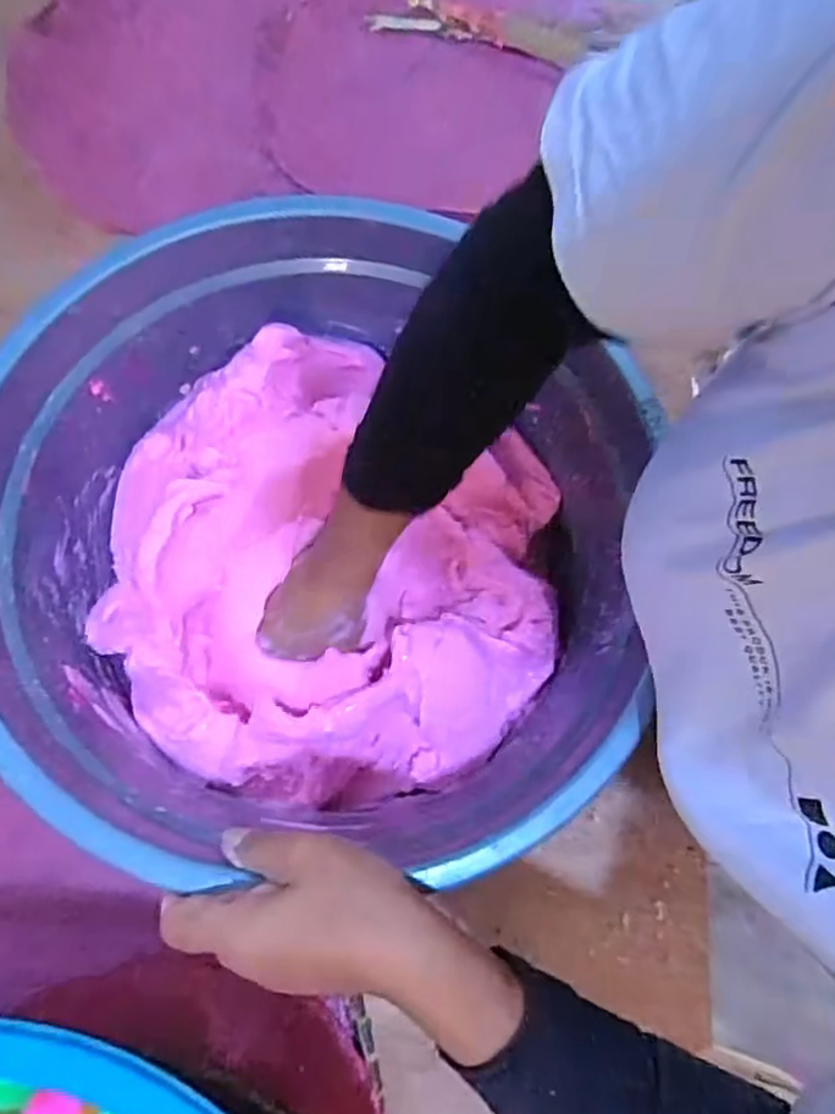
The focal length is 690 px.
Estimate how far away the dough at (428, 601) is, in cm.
48.1
